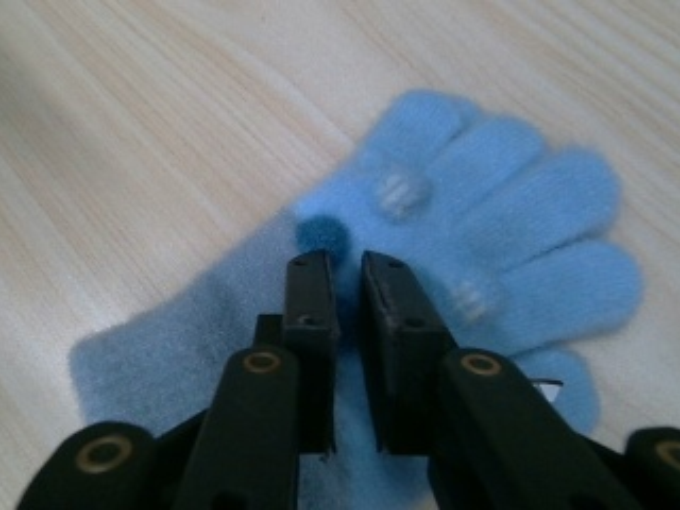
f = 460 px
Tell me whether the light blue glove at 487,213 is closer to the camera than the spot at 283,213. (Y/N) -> Y
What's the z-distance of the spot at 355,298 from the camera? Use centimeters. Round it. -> 10 cm
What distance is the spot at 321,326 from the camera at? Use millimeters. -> 73 mm
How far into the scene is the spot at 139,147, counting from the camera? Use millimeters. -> 139 mm
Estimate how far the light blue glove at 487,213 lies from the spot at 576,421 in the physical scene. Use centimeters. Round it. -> 4 cm
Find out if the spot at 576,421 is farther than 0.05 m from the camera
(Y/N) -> Y
